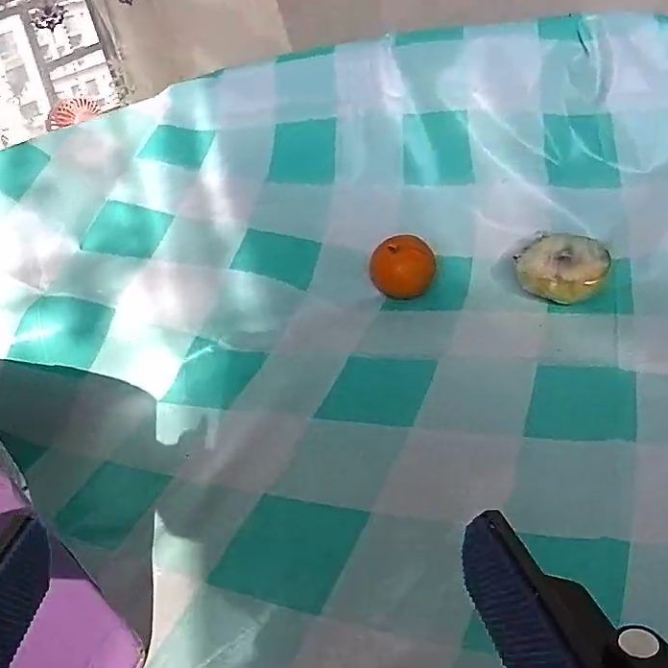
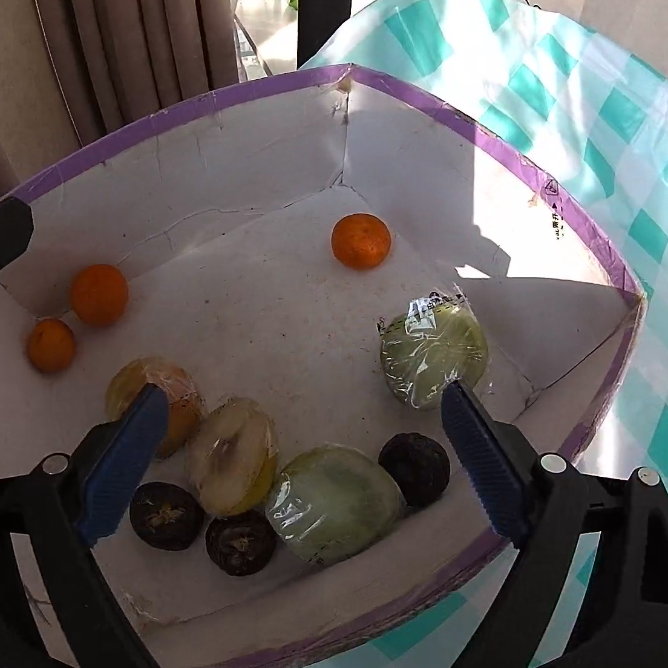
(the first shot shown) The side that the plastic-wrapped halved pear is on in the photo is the right.
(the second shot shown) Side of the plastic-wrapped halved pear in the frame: left.
